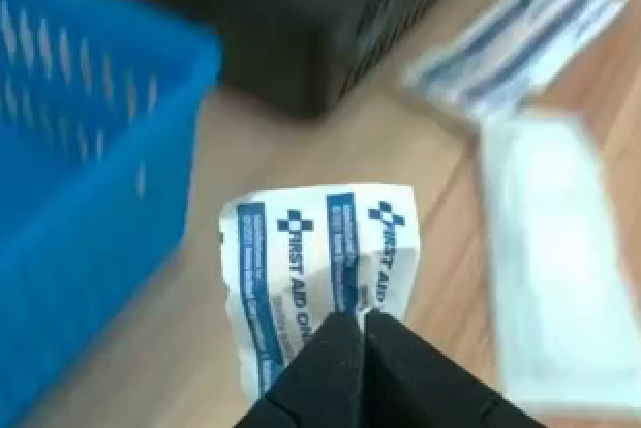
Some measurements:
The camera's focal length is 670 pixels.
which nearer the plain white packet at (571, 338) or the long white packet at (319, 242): long white packet
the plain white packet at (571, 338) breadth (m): 0.035
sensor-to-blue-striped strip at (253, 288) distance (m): 0.108
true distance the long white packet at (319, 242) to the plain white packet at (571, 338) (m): 0.088
